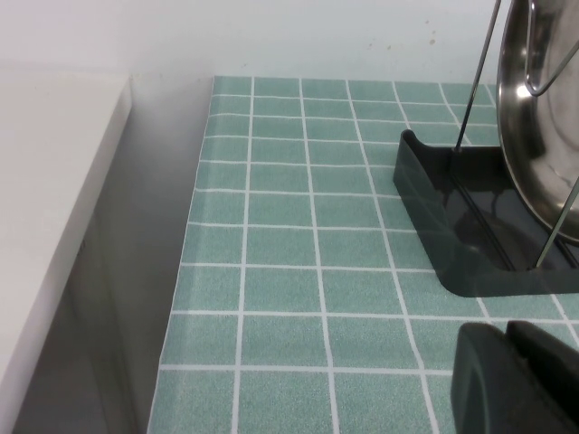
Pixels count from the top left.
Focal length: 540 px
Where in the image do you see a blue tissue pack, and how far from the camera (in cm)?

I don't see the blue tissue pack anywhere in the frame.

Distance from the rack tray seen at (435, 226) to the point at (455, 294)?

~4.8cm

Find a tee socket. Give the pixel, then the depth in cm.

I don't see the tee socket anywhere in the frame.

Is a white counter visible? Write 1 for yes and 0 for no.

1

